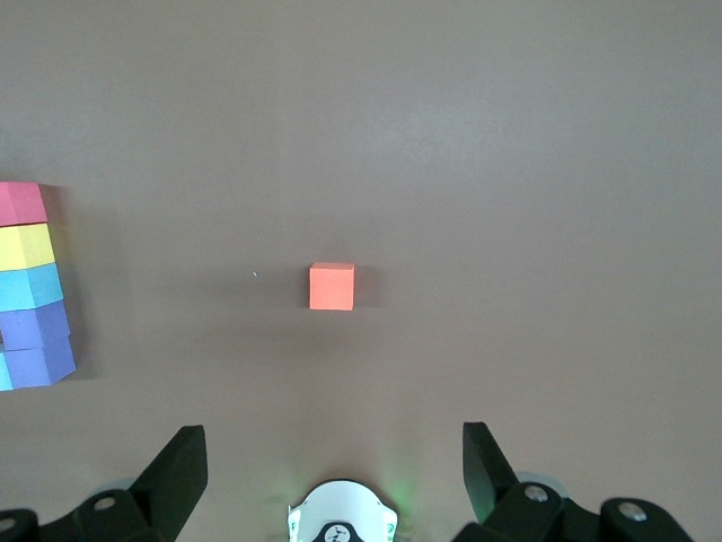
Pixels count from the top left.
**Question:** To grasp the orange cube @ [332, 279], what opening width is needed? I need it in inches. Answer in a sentence.
**Answer:** I'd put it at 2.4 inches.

**Question:** What's the depth of the orange cube @ [332, 279] in this frame? I need it in inches. Tell me briefly.
**Answer:** 24.6 inches or so.

**Question:** In this picture, how far from the camera is the yellow block @ [26, 247]? I need it in inches. Tell me briefly.
**Answer:** About 24.9 inches from the camera.

